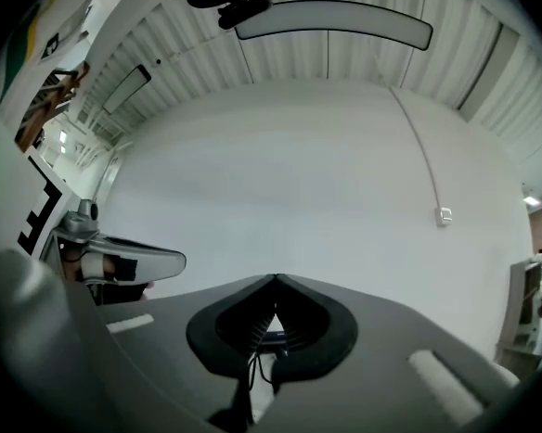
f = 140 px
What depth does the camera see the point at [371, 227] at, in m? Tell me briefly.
The range from the camera to the point at [371, 227] is 0.497 meters.
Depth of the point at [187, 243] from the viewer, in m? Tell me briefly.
The point at [187, 243] appears at a camera distance of 0.669 meters.
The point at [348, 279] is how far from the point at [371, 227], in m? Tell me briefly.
Measured point to point, the point at [371, 227] and the point at [348, 279] are 0.231 meters apart.
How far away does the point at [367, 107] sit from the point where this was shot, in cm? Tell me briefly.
The point at [367, 107] lies at roughly 63.2 centimeters from the camera.
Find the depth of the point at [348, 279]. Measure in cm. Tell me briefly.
The distance from the camera to the point at [348, 279] is 47.8 centimeters.
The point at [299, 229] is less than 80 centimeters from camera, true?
yes
